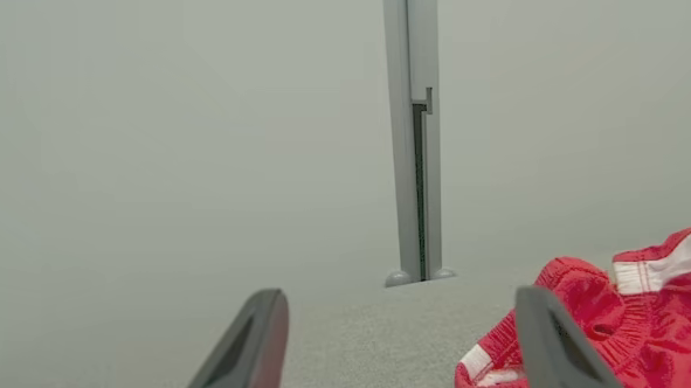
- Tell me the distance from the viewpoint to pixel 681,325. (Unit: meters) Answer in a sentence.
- Along the camera's viewing axis, pixel 681,325 is 0.275 meters out.
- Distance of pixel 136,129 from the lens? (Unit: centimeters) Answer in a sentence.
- The estimated depth of pixel 136,129 from the camera is 74.4 centimeters.
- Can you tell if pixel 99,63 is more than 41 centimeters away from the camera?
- Yes
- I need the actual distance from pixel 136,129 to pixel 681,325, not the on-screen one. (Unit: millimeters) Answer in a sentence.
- Measured point to point, pixel 136,129 and pixel 681,325 are 649 millimeters apart.
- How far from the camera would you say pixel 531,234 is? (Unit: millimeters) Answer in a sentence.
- From the lens, pixel 531,234 is about 851 millimeters away.
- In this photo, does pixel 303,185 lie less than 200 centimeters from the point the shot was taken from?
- Yes
